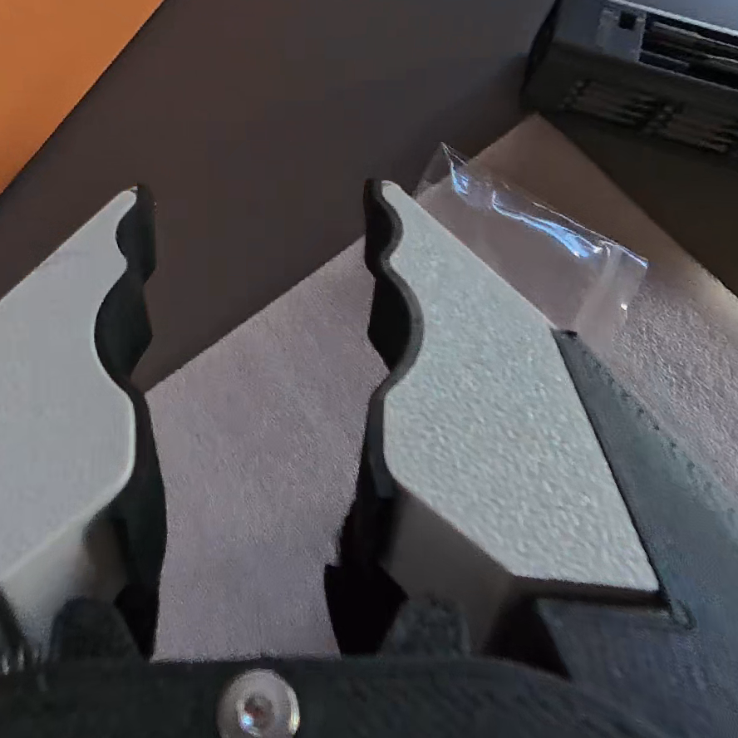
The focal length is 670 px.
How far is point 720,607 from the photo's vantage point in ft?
0.234

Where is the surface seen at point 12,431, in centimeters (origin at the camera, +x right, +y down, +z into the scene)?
(-4.2, 0.7, 7.5)

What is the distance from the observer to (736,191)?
0.300 metres

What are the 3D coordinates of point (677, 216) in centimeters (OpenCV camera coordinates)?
(12.5, -6.8, 29.4)

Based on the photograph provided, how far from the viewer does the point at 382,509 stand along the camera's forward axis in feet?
0.255

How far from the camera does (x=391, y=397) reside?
0.282ft

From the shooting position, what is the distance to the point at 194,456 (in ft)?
0.795

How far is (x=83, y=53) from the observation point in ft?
0.793

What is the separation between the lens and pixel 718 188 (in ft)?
0.982

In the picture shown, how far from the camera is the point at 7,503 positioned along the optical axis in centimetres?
6.9

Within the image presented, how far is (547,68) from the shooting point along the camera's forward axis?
26.7 centimetres

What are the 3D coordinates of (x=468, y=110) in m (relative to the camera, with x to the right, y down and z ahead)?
(0.042, -0.117, 0.291)
